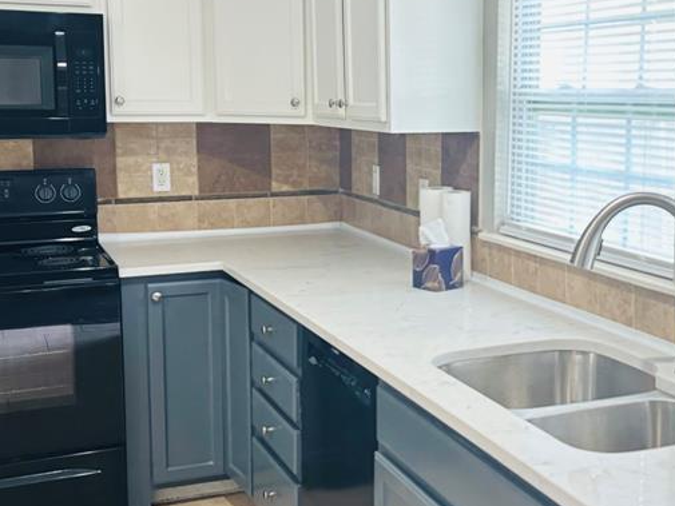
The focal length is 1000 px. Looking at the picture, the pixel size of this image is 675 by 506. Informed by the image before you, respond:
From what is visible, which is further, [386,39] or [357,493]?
[386,39]

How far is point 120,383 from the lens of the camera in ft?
11.4

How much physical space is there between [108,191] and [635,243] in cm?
226

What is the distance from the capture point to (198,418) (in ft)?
11.9

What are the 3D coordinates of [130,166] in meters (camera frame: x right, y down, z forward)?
(-0.79, -0.34, 4.01)

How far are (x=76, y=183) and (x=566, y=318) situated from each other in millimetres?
2065

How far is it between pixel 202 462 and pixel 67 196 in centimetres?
111

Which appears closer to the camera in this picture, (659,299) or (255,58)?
(659,299)

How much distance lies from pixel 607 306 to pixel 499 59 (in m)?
0.88

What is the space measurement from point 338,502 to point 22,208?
184cm

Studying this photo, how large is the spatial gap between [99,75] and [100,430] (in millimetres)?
1214

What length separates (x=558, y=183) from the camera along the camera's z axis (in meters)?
2.74

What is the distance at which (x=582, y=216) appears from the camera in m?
2.63

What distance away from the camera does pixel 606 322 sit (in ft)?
8.13

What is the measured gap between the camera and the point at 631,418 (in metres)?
1.99

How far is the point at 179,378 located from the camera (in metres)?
3.59

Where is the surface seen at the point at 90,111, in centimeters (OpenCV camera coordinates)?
(-85, -50, 361)

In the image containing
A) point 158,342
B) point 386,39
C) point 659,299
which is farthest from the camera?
point 158,342

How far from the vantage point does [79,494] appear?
11.4 ft

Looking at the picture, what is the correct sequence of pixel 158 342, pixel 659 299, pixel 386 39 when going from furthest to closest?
pixel 158 342 > pixel 386 39 > pixel 659 299

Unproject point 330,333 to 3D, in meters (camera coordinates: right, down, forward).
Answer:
(-0.01, 0.20, 2.54)

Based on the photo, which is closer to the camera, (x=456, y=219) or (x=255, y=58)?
(x=456, y=219)

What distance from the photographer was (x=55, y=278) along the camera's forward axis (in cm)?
337
